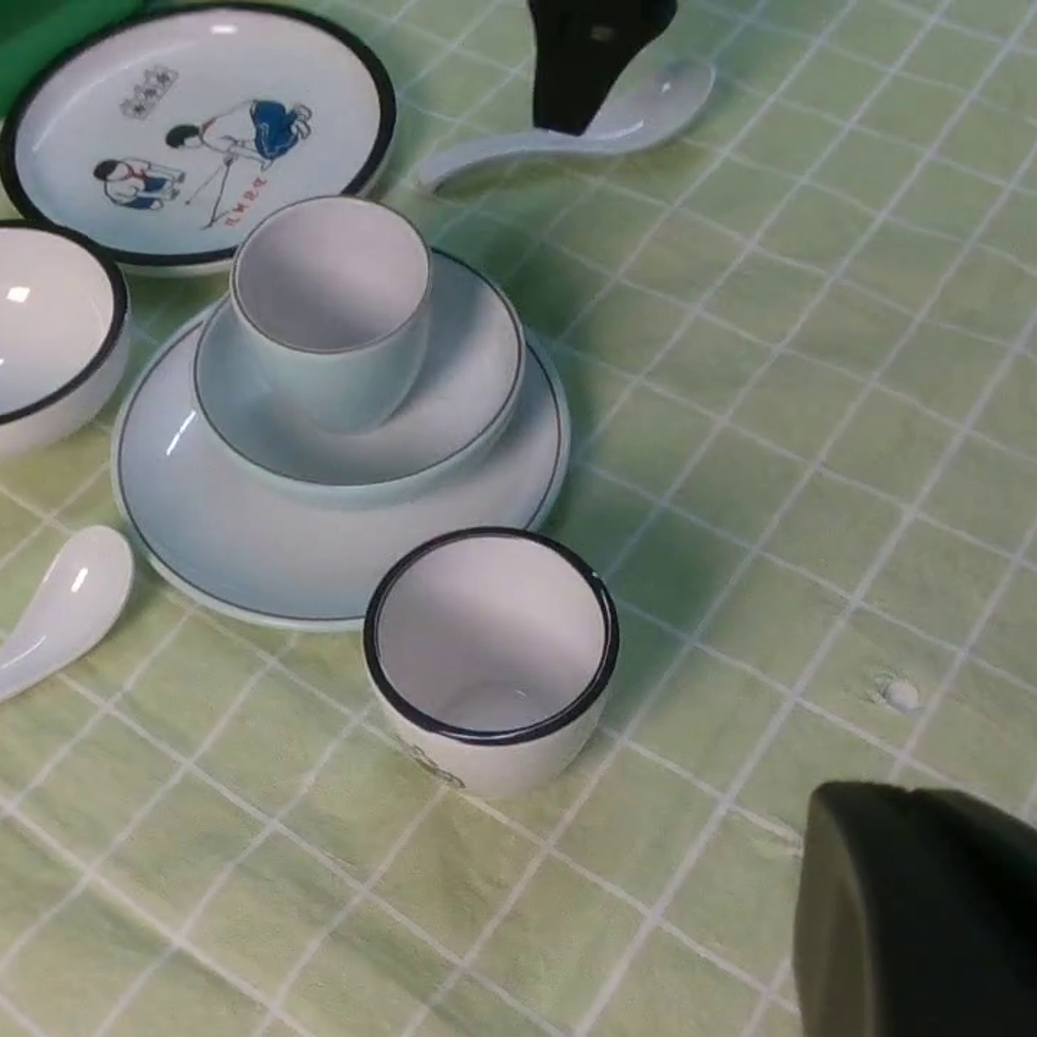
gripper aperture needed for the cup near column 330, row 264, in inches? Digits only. 2.7
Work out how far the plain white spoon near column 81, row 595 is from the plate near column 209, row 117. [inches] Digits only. 11.3
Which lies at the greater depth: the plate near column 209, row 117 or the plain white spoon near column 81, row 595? plate
